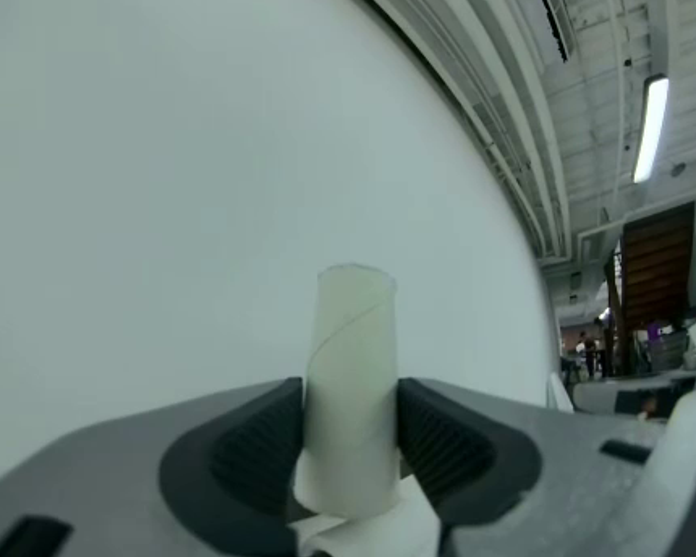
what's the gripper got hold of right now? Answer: a pale cardboard-looking tube
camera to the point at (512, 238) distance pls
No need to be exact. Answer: approx. 1493 millimetres
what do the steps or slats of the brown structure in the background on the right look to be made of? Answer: wood, by the look of it
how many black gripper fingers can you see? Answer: two
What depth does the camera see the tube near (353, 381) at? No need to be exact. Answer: approx. 109 millimetres
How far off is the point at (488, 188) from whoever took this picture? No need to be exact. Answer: approx. 1253 millimetres
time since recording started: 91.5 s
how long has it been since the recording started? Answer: it's been 91.5 seconds since the recording started.
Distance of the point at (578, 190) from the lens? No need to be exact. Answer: approx. 1980 millimetres
